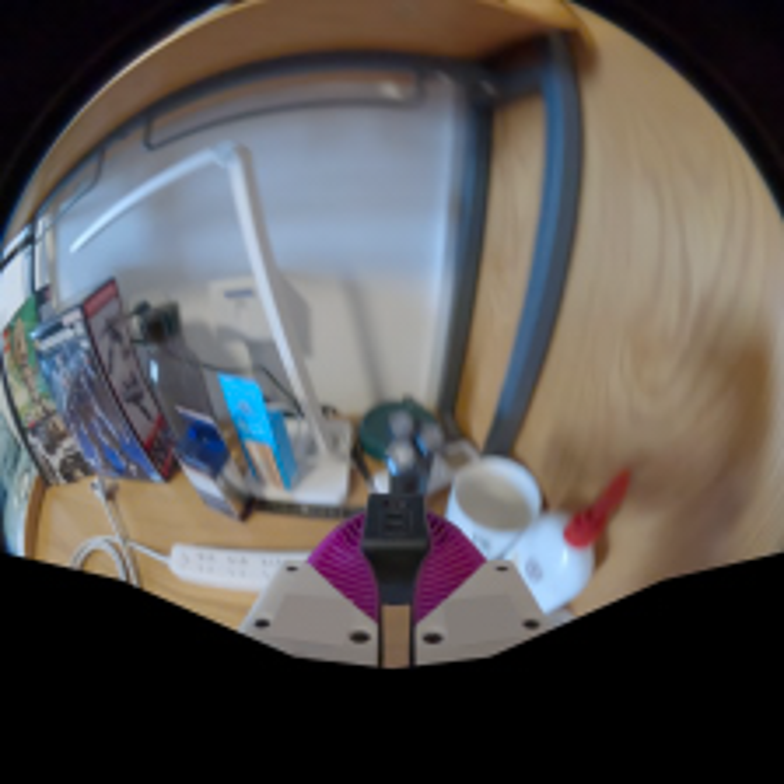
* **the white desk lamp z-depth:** 390 millimetres
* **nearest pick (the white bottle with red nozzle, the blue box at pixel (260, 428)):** The white bottle with red nozzle
